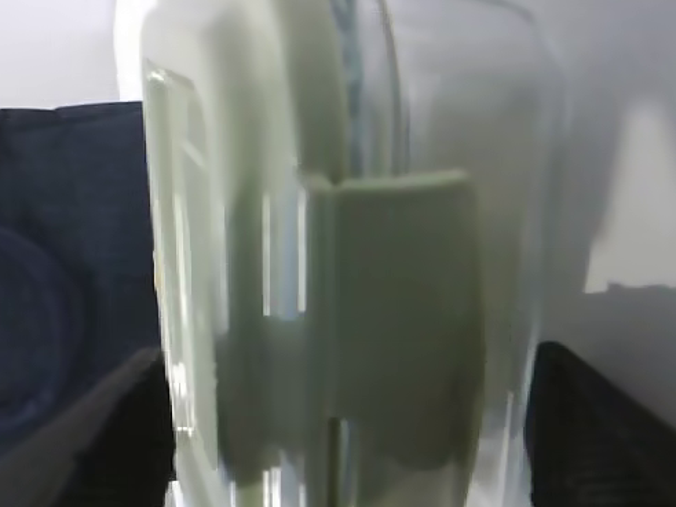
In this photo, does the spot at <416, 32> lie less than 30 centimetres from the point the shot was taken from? Yes.
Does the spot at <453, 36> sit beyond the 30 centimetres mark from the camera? No.
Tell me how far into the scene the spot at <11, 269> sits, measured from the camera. 37.6 centimetres.
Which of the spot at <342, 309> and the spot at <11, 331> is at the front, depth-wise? The spot at <342, 309>.
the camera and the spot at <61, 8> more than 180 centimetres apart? No.
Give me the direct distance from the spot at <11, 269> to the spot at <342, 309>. 34.4 centimetres.
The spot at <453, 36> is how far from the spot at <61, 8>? 73.2 centimetres.
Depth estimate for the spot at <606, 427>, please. 8.9 centimetres.
